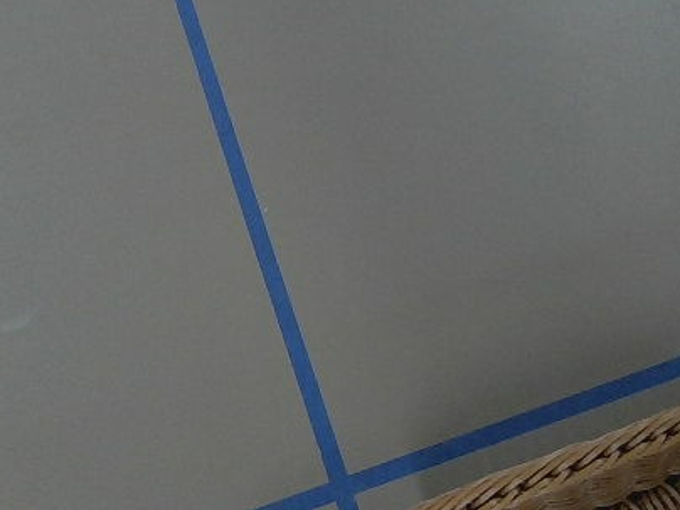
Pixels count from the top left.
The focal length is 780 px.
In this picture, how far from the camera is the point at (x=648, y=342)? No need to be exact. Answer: 42 centimeters
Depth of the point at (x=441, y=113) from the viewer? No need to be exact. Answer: 46 centimeters
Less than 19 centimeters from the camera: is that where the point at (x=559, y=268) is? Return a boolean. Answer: False
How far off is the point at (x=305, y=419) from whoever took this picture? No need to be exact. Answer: 42 centimeters
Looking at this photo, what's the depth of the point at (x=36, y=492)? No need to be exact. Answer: 42 centimeters
